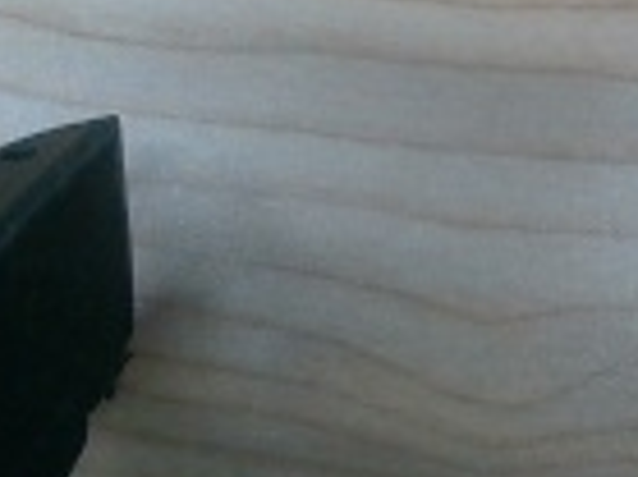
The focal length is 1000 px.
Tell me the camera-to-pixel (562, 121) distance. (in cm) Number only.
11.1
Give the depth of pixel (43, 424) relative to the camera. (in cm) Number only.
7.7
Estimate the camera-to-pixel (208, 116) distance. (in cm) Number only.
11.5
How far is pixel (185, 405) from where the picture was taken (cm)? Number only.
10.3
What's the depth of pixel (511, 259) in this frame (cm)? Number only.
10.5
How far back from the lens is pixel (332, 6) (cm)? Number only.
11.9
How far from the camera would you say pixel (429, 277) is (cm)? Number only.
10.6
